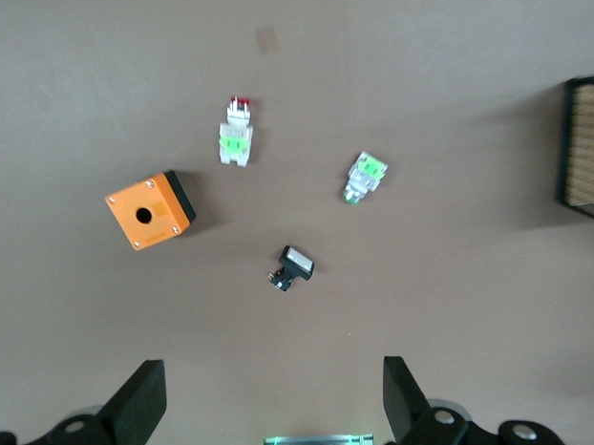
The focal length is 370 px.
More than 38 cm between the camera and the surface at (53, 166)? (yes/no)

Yes.

